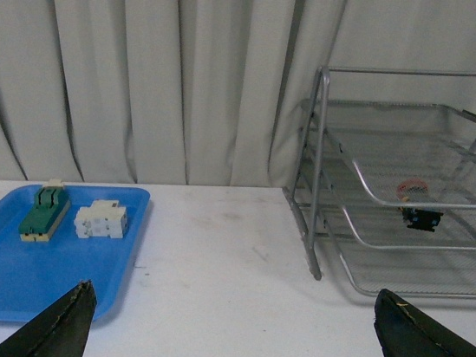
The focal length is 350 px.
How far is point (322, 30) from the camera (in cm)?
56.9
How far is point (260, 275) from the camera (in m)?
0.498
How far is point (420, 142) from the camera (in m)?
0.657
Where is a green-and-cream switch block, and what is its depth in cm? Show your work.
Pixel: (42, 212)
Opposite edges: (32, 207), (60, 222)
Span in pixels = √((60 − 32)² + (222 − 207)²) = 32 px
True span ≈ 5.2 cm
Distance = focal length × true span ÷ span in pixels = 350 × 5.2 ÷ 32 = 56.9 cm
